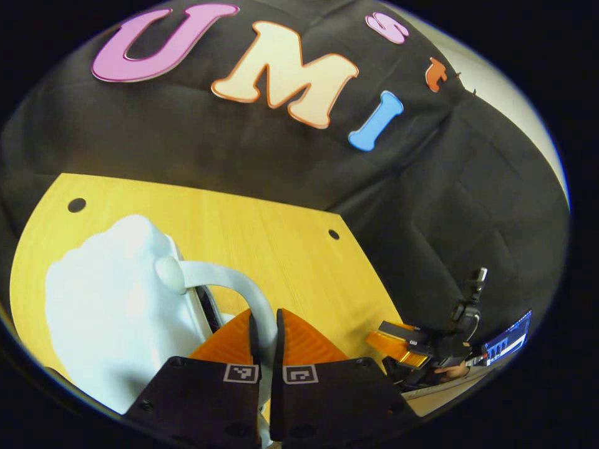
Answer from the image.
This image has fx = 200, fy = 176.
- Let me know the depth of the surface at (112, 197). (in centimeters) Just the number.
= 34.6
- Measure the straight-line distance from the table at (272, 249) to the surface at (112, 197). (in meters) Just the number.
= 0.484
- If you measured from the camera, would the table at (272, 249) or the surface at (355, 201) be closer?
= table at (272, 249)
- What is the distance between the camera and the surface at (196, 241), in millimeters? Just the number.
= 421
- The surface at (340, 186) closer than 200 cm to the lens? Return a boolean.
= True
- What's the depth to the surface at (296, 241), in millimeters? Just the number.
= 614
